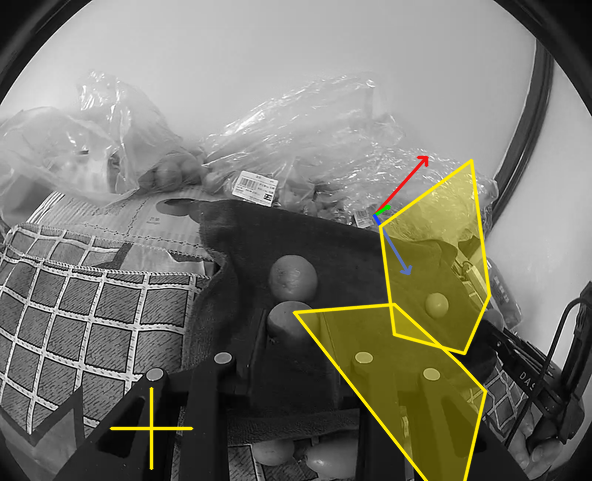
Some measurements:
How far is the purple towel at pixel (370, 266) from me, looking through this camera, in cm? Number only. 27.5
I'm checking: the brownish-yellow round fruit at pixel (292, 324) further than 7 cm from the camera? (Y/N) Y
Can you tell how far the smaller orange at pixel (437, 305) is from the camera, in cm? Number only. 23.4
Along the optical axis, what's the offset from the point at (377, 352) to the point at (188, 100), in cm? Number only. 8.1
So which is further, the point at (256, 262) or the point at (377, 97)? point at (377, 97)
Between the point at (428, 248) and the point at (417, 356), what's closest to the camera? point at (417, 356)
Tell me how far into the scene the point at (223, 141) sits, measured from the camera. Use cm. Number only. 26.8
